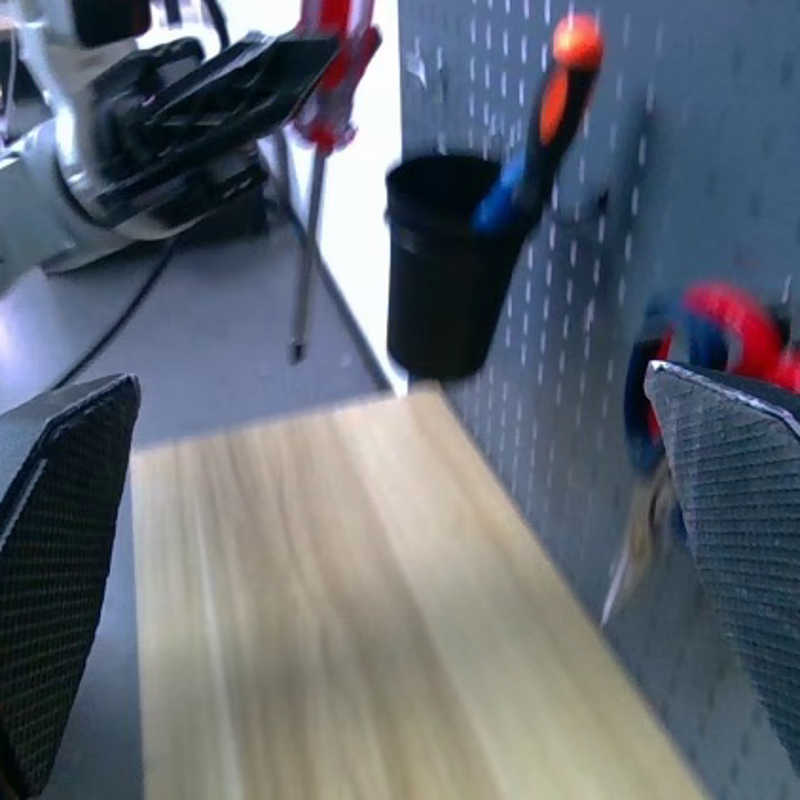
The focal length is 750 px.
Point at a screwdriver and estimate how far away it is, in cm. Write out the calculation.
Position in the image: (516, 201)
Opposite edges: (501, 230), (593, 20)
Span in the image = sqrt((593 - 501)^2 + (230 - 20)^2) = 229 px
Actual span ≈ 9.9 cm
Distance = focal length * actual span / span in the image = 750 * 9.9 / 229 = 32.4 cm
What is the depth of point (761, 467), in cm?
8.0
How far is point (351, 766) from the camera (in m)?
0.396
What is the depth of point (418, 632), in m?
0.467
